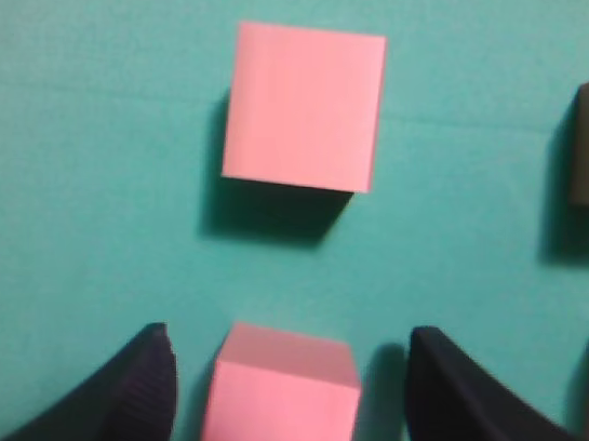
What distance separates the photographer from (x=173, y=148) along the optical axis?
0.14 metres

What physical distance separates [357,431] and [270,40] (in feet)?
0.33

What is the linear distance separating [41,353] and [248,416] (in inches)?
2.47

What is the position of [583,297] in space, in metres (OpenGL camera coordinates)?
(0.074, -0.020, -0.138)

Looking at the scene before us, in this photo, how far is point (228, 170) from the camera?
108 millimetres

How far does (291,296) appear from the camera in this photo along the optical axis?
139mm

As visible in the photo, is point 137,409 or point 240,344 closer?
point 137,409

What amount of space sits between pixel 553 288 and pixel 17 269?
13.8 cm

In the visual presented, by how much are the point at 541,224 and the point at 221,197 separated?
0.08m

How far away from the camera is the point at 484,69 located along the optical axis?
0.14 metres

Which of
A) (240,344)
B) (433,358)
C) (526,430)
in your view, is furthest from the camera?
(240,344)

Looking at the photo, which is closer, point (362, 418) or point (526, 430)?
point (526, 430)

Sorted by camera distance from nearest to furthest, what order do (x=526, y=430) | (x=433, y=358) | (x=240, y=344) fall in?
(x=526, y=430) < (x=433, y=358) < (x=240, y=344)

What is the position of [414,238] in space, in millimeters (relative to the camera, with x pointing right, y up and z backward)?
(31, -5, -139)

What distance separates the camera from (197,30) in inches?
5.36

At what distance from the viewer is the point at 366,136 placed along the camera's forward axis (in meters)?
0.11

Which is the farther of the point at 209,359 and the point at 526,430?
the point at 209,359

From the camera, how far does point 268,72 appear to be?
0.11 meters

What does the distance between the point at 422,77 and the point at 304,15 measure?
0.03 m

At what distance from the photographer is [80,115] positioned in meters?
0.14

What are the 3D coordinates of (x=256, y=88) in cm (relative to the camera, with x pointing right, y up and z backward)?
(-0.8, 2.7, -10.8)

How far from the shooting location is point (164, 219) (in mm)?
138

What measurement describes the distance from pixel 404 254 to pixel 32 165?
0.326 feet
